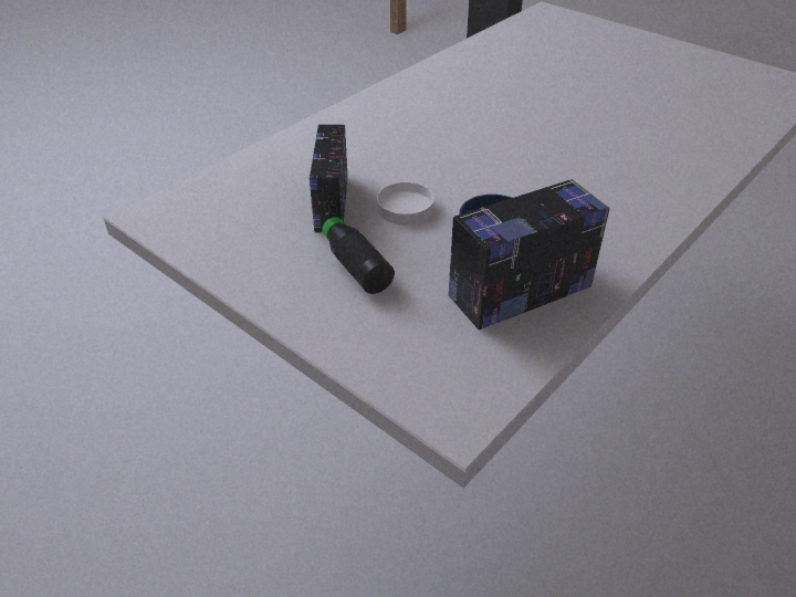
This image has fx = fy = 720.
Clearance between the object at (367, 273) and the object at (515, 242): 6.6 cm
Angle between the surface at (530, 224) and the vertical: 90°
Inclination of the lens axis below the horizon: 42°
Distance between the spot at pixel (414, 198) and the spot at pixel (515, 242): 28.5 cm
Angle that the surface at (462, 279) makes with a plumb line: 0°
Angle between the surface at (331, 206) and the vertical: 0°
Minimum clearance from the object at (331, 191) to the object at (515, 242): 18.3 cm
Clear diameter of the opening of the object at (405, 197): 7.6 cm
